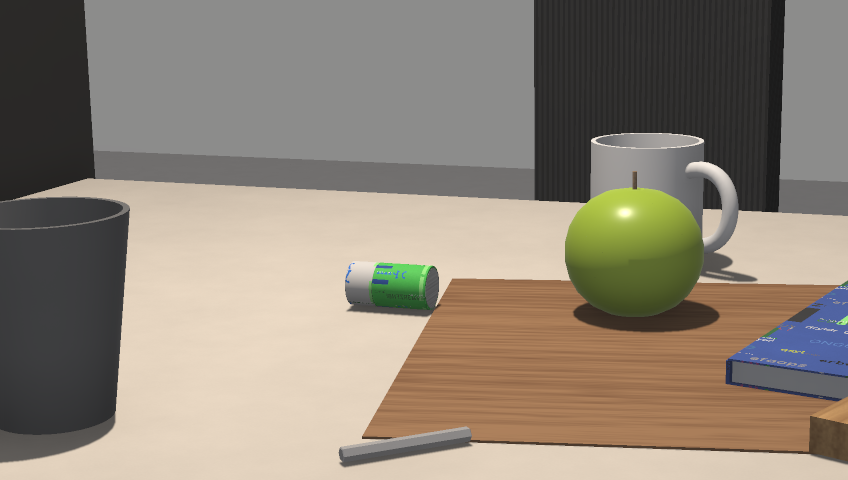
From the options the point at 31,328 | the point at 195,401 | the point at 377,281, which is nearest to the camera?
the point at 31,328

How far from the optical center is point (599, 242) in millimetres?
818

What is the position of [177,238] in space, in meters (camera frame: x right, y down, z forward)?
(-0.181, -0.001, 1.095)

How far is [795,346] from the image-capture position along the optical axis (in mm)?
738

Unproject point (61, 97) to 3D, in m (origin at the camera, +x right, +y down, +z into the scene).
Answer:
(-0.321, -0.126, 1.325)

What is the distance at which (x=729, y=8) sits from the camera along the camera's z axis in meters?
2.199

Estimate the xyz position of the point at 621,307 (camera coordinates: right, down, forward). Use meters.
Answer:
(0.109, 0.037, 0.828)

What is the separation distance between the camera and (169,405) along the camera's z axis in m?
0.709

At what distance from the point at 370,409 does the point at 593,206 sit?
0.206 meters

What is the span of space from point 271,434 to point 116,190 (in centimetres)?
68.2

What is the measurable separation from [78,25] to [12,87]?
0.369 feet

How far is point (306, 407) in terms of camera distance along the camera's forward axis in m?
0.702

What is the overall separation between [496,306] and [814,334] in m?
0.196

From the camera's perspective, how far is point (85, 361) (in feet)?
2.192

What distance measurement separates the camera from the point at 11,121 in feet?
4.131

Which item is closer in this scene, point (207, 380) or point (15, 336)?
point (15, 336)

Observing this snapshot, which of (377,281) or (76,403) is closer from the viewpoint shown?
(76,403)

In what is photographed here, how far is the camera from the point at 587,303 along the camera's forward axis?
2.891 ft

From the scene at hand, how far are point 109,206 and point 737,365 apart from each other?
309 millimetres

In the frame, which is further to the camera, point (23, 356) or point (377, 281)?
point (377, 281)

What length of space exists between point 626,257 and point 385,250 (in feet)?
0.880

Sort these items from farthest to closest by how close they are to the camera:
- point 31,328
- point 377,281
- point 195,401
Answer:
point 377,281 > point 195,401 > point 31,328

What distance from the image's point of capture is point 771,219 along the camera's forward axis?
1126 mm
